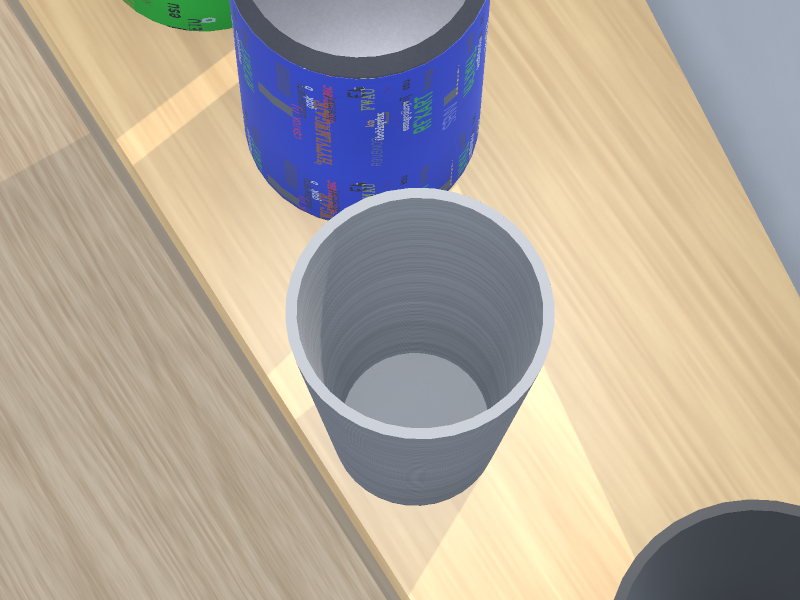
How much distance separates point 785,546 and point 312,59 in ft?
0.605

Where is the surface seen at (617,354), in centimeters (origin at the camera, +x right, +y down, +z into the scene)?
(6.6, 1.7, 75.3)

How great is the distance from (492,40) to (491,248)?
0.135 metres

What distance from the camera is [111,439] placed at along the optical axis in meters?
1.738

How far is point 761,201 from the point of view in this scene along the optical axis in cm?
76.1

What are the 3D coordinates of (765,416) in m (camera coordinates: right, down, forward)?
(0.111, 0.035, 0.746)

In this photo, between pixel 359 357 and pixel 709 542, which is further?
pixel 359 357

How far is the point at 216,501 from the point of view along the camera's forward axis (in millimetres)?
1722

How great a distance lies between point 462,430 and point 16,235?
1.192 metres

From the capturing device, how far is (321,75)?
26.41 inches

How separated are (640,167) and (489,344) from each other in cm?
9.4

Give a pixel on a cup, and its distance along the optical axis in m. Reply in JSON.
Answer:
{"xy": [418, 337], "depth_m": 0.739}

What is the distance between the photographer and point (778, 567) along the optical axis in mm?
682

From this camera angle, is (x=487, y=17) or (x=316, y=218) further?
(x=316, y=218)

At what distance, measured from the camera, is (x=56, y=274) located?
1.783 metres

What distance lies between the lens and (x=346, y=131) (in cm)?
70.1

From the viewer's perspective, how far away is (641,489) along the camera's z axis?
2.419ft

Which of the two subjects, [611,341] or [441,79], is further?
[611,341]
